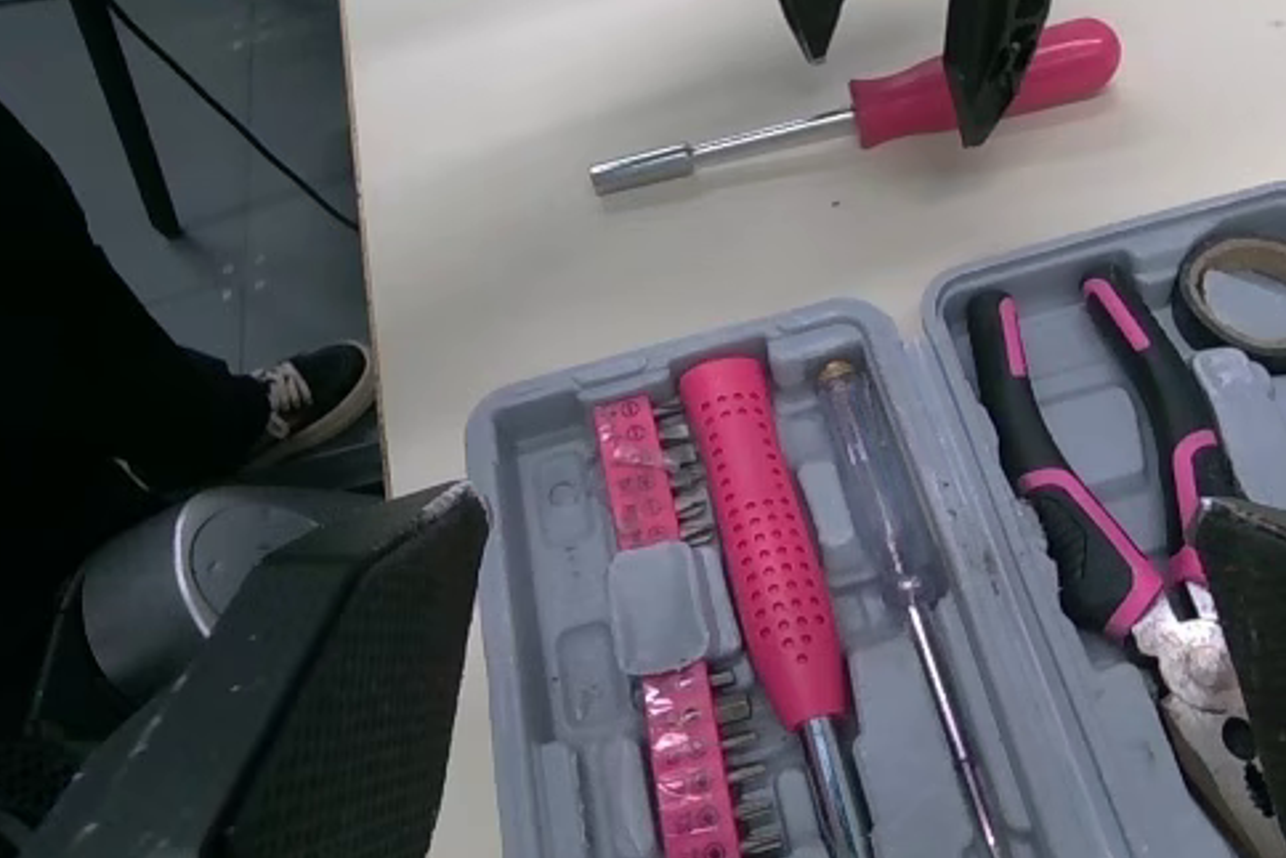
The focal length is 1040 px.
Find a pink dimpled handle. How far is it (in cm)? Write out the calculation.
Pixel: (769, 543)
Opposite edges: (724, 552), (809, 530)
Size in pixels = √((809 − 724)² + (552 − 530)²) = 88 px
Physical size ≈ 2.1 cm
Distance = focal length × physical size / size in pixels = 1040 × 2.1 / 88 = 24.8 cm
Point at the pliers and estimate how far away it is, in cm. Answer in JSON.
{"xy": [1117, 596], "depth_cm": 23.0}
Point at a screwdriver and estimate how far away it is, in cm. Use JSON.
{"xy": [904, 104], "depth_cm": 32.0}
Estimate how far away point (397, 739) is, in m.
0.076
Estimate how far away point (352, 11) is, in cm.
40.6
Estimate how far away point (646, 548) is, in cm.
25.1
